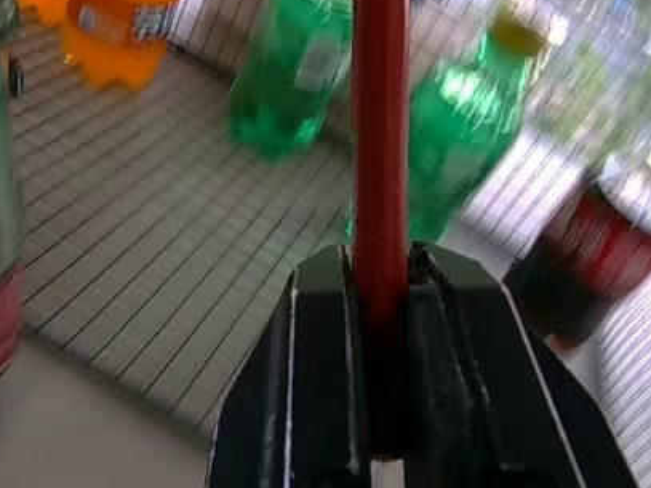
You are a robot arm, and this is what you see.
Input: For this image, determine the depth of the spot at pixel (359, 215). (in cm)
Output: 7.8cm
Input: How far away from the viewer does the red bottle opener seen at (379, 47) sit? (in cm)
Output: 7.7cm
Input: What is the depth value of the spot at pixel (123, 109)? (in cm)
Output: 39.2cm
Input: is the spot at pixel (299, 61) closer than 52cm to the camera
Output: yes
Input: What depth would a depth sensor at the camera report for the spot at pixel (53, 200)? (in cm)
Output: 31.4cm
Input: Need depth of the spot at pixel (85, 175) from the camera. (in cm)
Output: 34.0cm
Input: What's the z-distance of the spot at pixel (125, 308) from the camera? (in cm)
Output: 29.6cm
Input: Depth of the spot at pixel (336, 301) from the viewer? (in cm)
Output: 7.5cm
